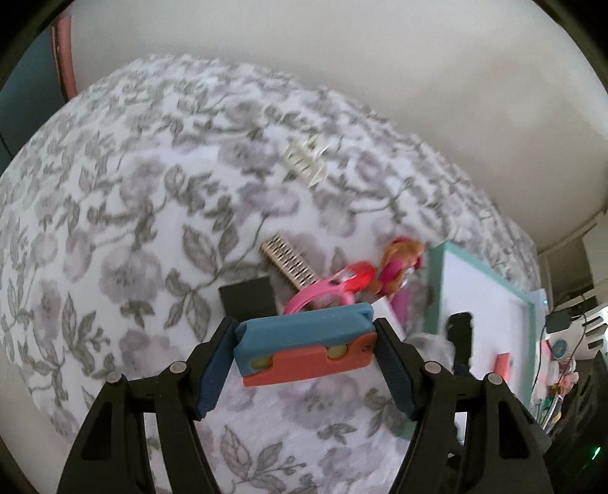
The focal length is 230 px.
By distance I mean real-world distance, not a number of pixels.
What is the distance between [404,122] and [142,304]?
21.67 inches

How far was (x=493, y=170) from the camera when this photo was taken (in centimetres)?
38.2

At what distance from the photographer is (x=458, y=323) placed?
0.21m

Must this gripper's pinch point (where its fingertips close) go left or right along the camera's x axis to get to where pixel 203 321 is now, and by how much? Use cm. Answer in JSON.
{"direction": "left", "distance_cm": 8.3}

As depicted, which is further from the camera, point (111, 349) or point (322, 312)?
point (111, 349)

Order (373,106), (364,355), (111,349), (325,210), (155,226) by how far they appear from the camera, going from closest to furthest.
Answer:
(364,355)
(111,349)
(155,226)
(325,210)
(373,106)

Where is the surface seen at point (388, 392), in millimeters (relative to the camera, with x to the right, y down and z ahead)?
(83, 127, 191)

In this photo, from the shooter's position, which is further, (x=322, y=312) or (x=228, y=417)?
(x=228, y=417)

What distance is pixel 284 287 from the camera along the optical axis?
0.21m

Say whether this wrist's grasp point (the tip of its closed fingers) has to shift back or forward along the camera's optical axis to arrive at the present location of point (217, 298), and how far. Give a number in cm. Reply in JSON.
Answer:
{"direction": "forward", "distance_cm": 5.8}

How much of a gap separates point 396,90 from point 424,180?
220 millimetres

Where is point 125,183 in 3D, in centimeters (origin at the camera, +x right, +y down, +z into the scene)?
(-20.7, -9.0, 20.3)

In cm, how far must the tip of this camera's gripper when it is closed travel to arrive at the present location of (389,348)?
5.3

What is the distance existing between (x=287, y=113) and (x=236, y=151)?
13.1 centimetres

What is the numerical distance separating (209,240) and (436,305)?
236mm

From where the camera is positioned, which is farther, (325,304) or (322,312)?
(325,304)

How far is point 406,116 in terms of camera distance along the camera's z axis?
394 millimetres

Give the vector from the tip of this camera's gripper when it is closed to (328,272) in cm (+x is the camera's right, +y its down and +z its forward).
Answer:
(2.5, -2.4, 9.3)

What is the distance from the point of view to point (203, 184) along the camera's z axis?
22.6cm

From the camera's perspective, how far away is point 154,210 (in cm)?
20.2

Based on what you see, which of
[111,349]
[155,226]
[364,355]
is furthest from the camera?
[155,226]

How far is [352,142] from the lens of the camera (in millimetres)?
315

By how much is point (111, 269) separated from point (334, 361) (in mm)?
212

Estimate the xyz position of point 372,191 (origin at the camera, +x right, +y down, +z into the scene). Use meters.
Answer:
(0.089, -0.090, 0.281)

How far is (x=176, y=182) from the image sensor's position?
0.22 meters

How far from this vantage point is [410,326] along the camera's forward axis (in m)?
0.22

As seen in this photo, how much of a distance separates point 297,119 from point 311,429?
391 millimetres
